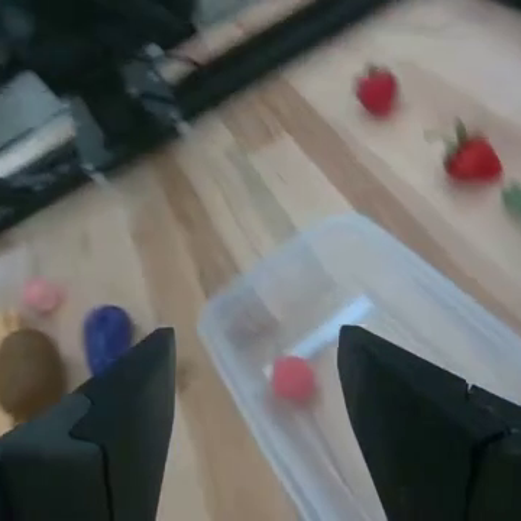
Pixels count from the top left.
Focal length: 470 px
Prompt: If the arm carries something sideways from the pink berry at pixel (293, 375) to the pink ball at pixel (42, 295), which direction does it move across the picture, right or left?
Response: left

Prompt: An arrow in the image starts at the pink berry and ends at the pink ball. Ignoring vertical movement, which way does it point, right or left?
Response: left

